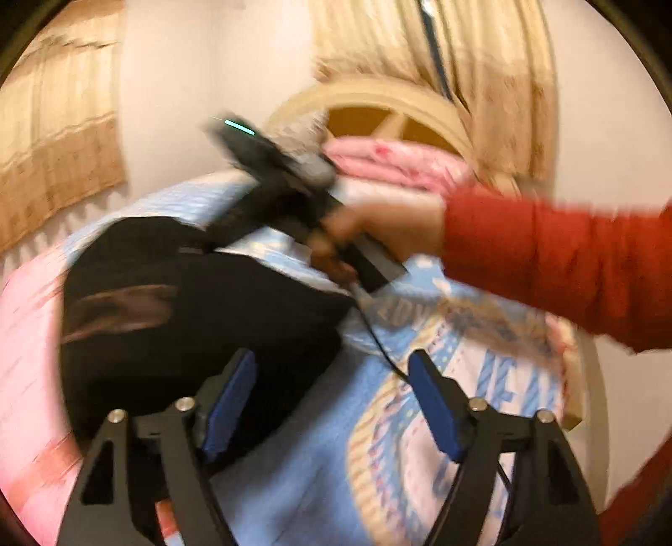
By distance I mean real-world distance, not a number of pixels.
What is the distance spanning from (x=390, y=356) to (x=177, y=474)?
0.234m

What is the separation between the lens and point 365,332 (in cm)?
28.7

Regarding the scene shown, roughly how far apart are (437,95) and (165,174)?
2015mm

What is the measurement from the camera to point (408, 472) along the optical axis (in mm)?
154

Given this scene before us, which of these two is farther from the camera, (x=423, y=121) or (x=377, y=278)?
(x=423, y=121)

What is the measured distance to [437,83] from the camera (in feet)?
2.824

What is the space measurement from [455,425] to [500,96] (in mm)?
1252

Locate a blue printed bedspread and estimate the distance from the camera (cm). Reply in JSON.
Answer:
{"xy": [315, 462], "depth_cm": 16.8}

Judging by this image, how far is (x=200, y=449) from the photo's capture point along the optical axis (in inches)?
2.40

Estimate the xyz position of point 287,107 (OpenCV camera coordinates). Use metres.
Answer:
(-0.274, -1.211, 1.421)

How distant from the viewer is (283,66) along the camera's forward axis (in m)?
1.277

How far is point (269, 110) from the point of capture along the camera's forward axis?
151.6 centimetres

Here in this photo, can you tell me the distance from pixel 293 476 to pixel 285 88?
194.9 centimetres

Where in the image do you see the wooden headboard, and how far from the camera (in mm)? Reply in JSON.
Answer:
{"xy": [378, 105], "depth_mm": 1111}

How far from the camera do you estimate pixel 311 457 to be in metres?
0.172

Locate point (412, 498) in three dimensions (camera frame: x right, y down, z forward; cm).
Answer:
(6.3, 15.8, 13.5)

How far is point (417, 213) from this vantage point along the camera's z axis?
219 millimetres

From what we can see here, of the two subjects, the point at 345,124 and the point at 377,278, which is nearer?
the point at 377,278

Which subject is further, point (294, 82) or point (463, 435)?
point (294, 82)

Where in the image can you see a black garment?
[209,318]
